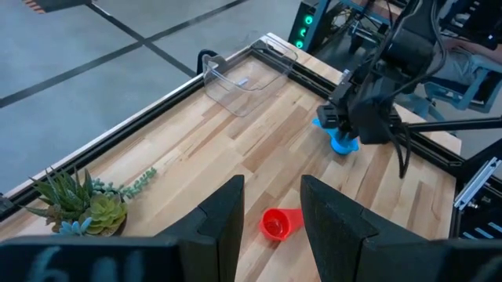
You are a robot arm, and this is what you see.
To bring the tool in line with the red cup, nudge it right.
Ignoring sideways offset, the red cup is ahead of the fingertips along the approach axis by 0.333 m.
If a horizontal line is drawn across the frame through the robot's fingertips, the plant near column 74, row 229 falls below it.
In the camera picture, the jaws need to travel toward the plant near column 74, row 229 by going down.
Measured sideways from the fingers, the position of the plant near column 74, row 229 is 0.261 m to the left.
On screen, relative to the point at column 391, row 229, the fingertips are higher.
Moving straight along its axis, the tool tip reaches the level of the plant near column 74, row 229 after 0.191 m.
